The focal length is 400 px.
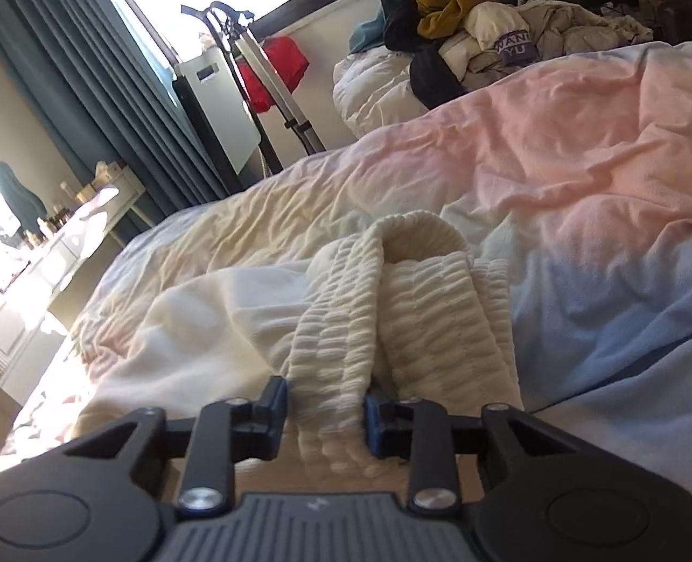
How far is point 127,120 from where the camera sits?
1570mm

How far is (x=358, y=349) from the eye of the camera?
0.428 feet

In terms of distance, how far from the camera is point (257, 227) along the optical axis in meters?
0.55

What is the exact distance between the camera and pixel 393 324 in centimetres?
14.3

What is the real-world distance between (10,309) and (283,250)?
1238 mm

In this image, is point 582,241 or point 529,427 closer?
point 529,427

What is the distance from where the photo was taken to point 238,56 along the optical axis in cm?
121.0

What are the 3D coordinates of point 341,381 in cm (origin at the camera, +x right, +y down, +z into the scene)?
(-0.1, 3.2, 12.4)

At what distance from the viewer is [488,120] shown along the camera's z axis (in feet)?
1.38

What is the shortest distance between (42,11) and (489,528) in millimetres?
2291

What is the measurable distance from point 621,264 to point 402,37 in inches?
41.39

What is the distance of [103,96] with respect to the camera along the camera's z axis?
1491mm

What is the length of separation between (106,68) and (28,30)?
647 mm

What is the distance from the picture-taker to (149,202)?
5.996ft

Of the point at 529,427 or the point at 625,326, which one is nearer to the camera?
the point at 529,427

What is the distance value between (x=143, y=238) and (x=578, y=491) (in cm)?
85.1

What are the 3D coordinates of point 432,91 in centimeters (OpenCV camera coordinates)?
(22.0, -47.2, 90.9)

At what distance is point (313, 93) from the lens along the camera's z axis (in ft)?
4.85

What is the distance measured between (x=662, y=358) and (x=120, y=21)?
1.95 m

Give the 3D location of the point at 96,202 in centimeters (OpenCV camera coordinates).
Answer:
(-107.5, -35.1, 147.7)

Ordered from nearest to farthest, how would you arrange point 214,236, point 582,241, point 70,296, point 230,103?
point 582,241 → point 214,236 → point 230,103 → point 70,296

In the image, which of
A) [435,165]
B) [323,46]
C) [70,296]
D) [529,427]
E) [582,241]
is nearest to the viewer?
[529,427]

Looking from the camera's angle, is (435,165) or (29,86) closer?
(435,165)
